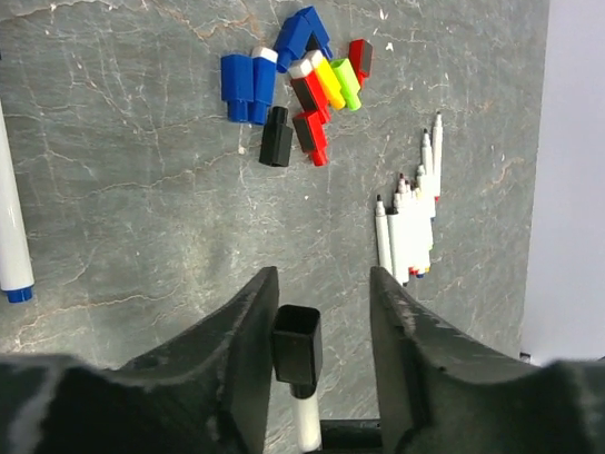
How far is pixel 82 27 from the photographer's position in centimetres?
17.4

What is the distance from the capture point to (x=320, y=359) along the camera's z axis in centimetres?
13.7

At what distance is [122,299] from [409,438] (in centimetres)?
15.6

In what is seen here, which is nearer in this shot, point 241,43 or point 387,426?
point 387,426

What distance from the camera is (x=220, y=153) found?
228 mm

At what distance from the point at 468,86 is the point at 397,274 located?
0.245 m

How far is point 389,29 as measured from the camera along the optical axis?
34.0 cm

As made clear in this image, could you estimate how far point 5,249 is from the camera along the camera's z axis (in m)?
0.155

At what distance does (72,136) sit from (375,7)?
0.805 feet

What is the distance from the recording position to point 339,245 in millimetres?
312

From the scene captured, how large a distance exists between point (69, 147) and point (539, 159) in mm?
772

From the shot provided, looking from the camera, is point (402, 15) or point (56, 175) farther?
point (402, 15)

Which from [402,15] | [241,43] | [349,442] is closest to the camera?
[349,442]

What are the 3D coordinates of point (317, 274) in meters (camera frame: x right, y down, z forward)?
(0.011, 0.032, 0.295)

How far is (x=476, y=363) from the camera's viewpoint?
6.9cm

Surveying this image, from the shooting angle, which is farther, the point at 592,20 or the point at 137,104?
the point at 592,20

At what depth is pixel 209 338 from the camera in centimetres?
8.7

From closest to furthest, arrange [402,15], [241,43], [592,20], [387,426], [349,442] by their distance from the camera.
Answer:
[387,426], [349,442], [241,43], [402,15], [592,20]

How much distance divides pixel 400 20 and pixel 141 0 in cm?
23.2

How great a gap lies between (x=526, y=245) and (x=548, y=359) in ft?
0.702

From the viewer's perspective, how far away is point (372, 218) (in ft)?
1.119

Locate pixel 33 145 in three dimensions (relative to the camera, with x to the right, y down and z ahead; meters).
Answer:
(-0.100, -0.030, 0.166)

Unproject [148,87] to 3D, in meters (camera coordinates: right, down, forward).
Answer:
(-0.069, -0.062, 0.196)
